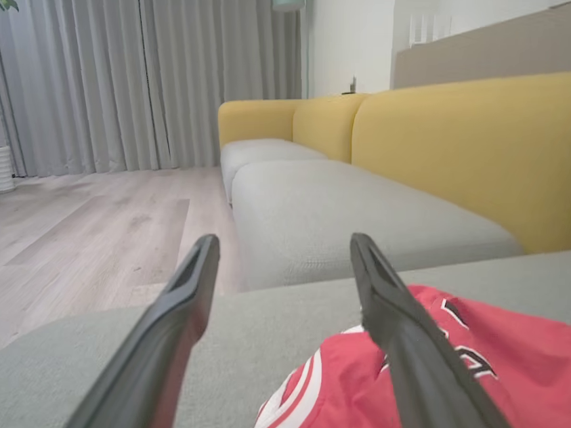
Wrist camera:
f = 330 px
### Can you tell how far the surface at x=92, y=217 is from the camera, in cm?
198.4 cm

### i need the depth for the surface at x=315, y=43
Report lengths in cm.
306.2 cm

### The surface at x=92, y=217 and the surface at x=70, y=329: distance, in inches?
72.9 in

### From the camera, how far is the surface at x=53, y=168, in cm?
329.7 cm

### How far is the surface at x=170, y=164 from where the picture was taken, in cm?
356.8 cm

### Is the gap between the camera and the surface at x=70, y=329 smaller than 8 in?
nope

